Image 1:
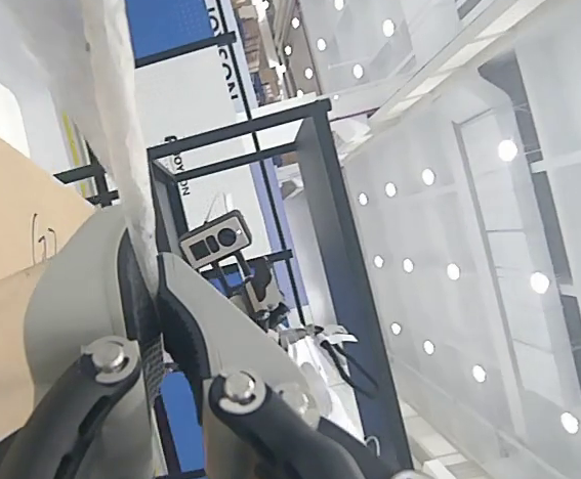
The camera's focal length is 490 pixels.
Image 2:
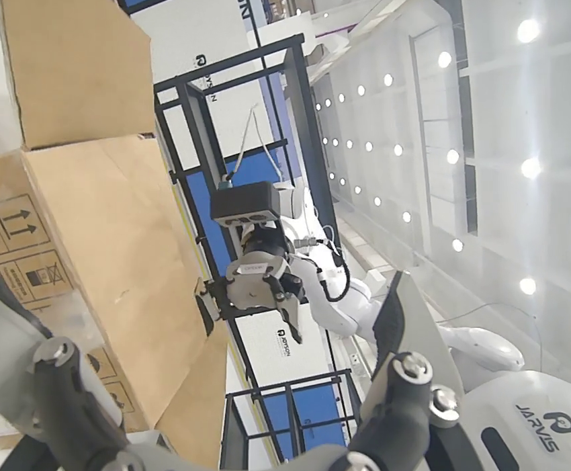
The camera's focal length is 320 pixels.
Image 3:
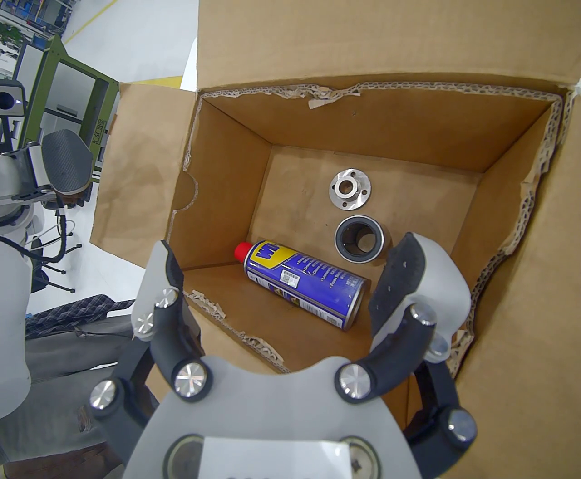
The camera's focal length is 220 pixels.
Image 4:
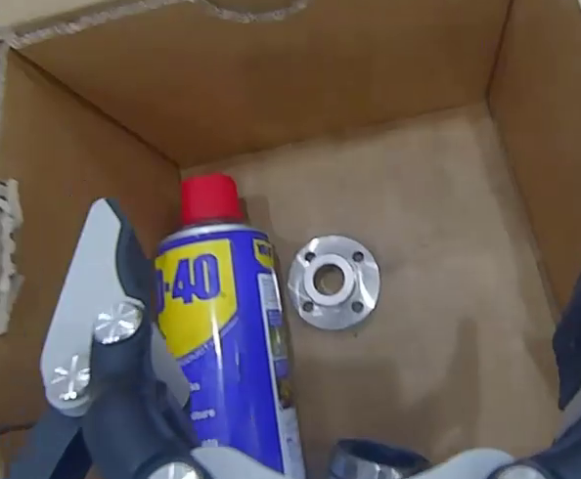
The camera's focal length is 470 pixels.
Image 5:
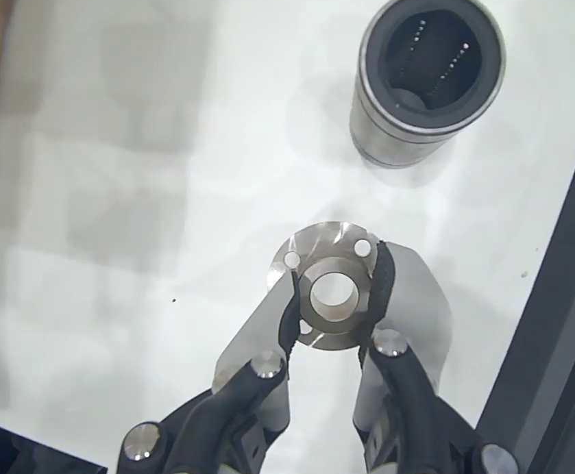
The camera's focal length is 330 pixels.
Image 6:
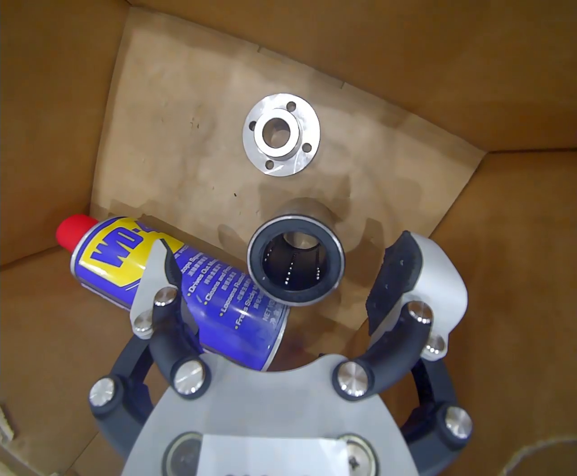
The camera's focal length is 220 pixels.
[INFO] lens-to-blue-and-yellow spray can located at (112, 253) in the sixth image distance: 0.14 metres
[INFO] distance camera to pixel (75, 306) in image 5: 0.22 metres
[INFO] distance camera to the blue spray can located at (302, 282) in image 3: 0.26 metres
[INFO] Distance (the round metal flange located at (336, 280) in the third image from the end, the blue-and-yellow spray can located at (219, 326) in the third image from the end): 0.08 metres
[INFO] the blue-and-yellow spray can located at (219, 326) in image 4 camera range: 0.24 metres
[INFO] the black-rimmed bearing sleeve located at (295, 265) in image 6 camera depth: 0.14 metres
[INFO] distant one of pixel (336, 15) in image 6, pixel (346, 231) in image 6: Pixel (346, 231) in image 6
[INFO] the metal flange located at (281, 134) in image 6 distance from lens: 0.15 metres
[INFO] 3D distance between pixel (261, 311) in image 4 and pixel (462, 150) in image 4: 0.15 metres
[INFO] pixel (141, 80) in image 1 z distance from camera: 3.00 metres
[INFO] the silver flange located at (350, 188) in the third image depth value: 0.30 metres
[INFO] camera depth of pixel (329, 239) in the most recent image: 0.10 metres
